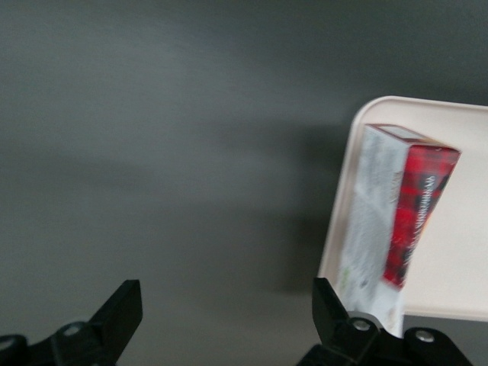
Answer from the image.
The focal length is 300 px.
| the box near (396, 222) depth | 25 cm |
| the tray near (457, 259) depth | 37 cm |
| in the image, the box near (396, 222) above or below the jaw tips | above |
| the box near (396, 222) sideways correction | right by 14 cm |
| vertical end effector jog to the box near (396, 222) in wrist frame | up by 1 cm |
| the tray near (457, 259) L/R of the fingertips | right |
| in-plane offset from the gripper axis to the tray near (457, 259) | right by 28 cm, down by 7 cm |
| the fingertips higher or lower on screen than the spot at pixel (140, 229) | lower |
